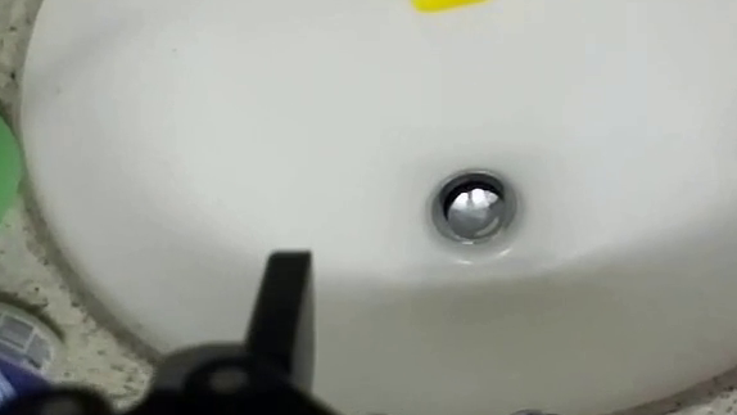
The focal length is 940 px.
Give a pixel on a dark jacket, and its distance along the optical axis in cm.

not in frame

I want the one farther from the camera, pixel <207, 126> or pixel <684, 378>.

pixel <684, 378>

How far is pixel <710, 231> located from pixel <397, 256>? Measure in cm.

15.6

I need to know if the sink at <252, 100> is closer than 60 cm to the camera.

yes

